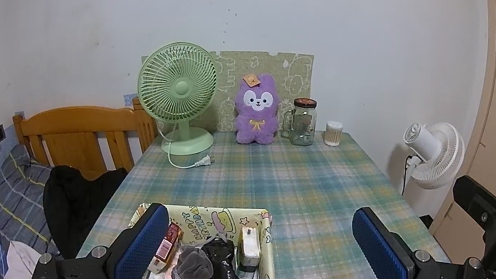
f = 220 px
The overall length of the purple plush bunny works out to 180 millimeters.
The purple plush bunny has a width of 127 millimeters.
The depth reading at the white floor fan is 659 millimeters.
